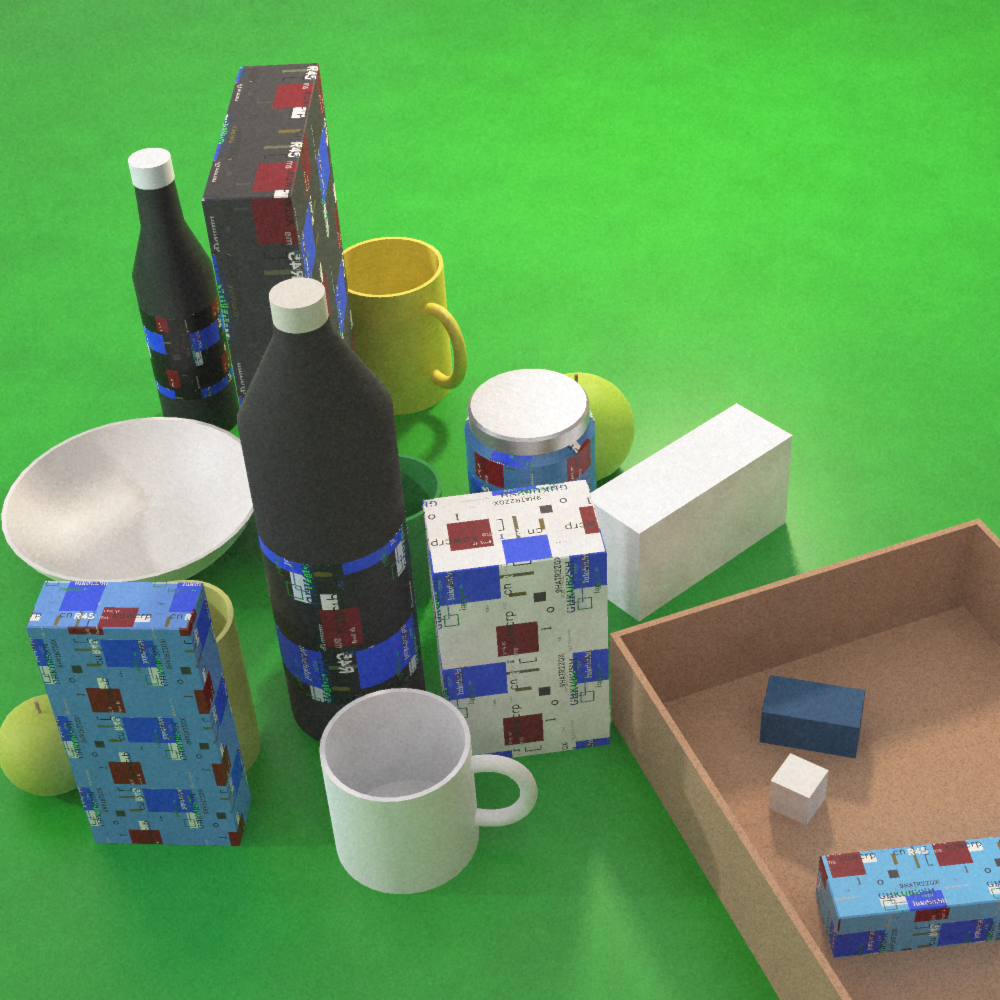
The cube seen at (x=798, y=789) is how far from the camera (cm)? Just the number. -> 98
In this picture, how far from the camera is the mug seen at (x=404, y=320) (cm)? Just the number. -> 128
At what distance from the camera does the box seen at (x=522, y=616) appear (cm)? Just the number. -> 97
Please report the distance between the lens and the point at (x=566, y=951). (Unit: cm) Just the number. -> 94
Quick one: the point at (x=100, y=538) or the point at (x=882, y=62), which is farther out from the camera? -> point at (x=882, y=62)
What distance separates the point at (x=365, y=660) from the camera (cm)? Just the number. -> 101
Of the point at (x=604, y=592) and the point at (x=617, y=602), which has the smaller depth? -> point at (x=604, y=592)
